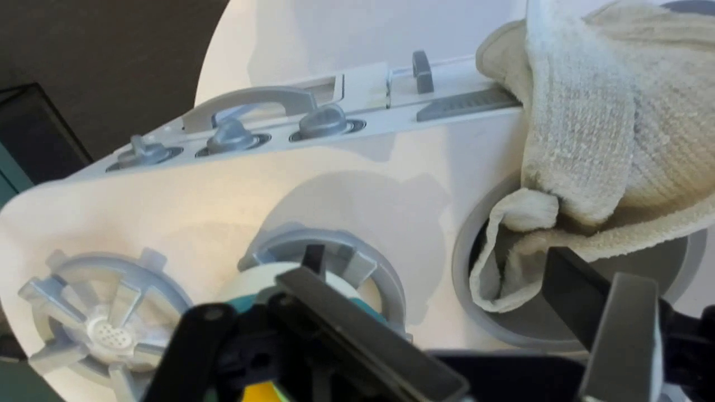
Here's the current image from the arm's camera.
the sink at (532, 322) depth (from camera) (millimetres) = 310
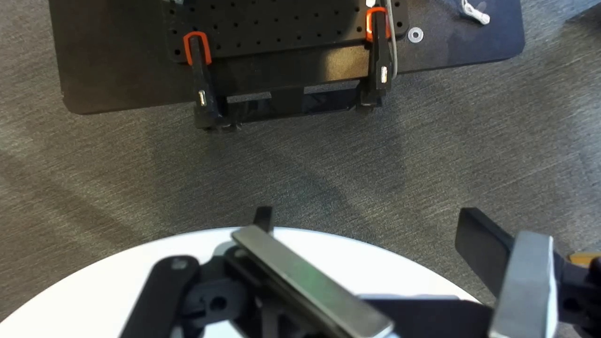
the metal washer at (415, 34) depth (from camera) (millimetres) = 431
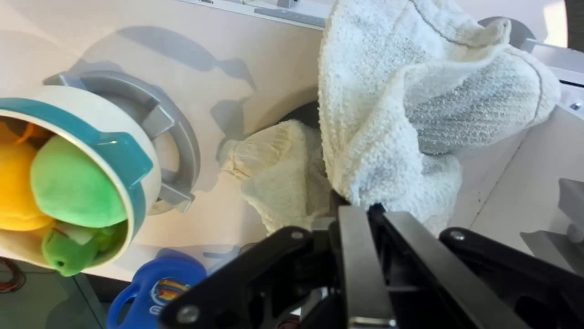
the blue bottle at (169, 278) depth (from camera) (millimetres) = 318
